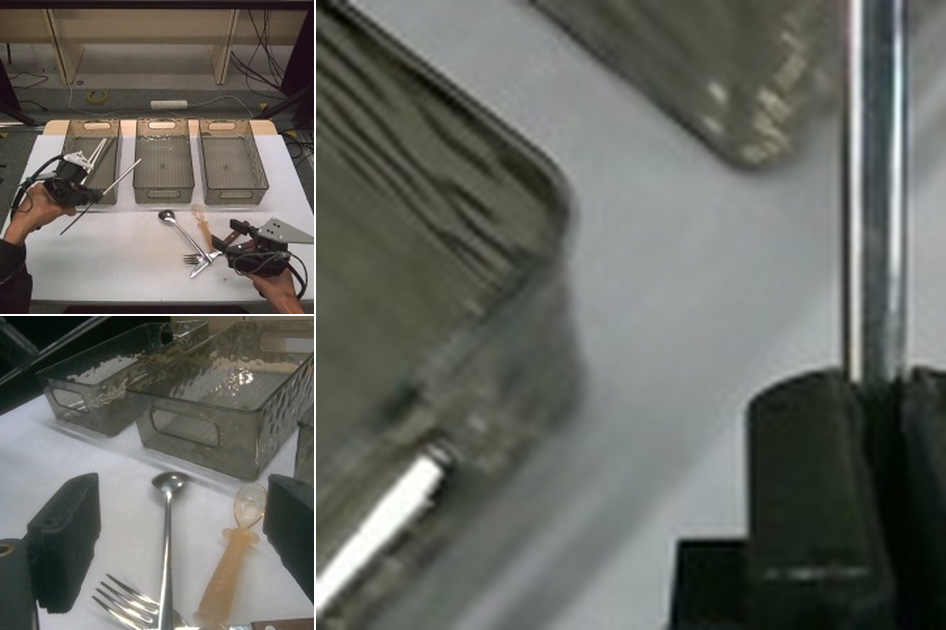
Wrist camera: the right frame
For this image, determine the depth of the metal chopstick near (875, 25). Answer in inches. 3.7 in
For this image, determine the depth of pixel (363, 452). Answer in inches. 6.2 in
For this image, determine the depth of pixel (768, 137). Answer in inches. 9.4 in
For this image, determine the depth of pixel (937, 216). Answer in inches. 9.8 in
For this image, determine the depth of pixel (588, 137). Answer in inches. 10.1 in
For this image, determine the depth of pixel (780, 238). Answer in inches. 9.7 in
